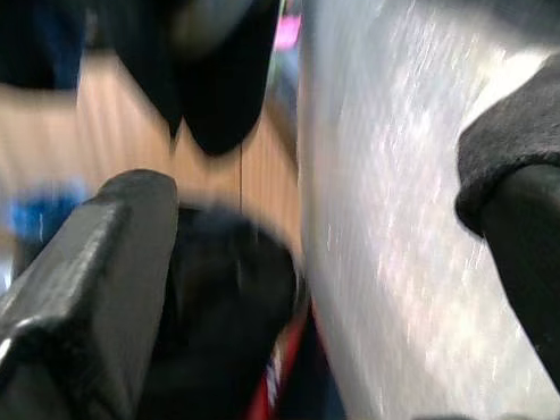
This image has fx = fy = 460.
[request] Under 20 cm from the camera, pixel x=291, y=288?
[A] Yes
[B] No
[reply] B
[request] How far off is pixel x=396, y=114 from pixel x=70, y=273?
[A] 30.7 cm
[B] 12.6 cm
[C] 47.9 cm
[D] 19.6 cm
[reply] D
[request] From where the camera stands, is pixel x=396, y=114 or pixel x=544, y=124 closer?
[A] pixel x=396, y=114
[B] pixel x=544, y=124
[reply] B
